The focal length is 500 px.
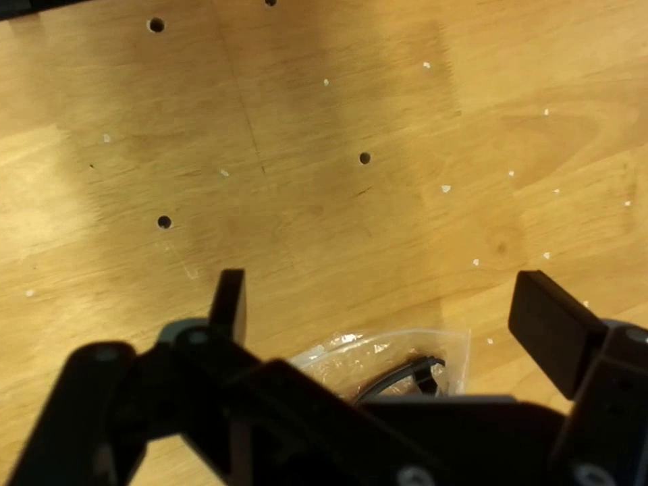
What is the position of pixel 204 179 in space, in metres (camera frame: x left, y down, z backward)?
(0.087, -0.046, -0.354)

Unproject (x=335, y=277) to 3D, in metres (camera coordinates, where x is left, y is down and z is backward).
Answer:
(-0.008, 0.028, -0.395)

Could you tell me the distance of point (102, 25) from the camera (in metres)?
0.321

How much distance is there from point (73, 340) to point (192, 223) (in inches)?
4.68

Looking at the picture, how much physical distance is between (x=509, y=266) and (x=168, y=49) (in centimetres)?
32.6

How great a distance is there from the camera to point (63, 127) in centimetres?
32.2

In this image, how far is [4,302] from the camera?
327 millimetres

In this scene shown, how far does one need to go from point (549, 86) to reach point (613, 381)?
388 mm

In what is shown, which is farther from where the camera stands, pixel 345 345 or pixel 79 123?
pixel 345 345

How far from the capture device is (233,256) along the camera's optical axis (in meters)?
0.369

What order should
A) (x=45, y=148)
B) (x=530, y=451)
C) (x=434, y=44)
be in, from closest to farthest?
(x=530, y=451) < (x=45, y=148) < (x=434, y=44)

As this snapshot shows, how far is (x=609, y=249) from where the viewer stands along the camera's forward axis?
1.539ft

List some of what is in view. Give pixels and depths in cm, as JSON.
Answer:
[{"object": "bag", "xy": [449, 343], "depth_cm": 43.5}]

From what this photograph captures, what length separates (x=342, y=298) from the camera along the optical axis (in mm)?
399

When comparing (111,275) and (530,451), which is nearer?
(530,451)

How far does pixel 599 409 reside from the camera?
0.087 m

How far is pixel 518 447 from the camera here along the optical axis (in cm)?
8.6

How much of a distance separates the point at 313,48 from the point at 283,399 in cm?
32.5
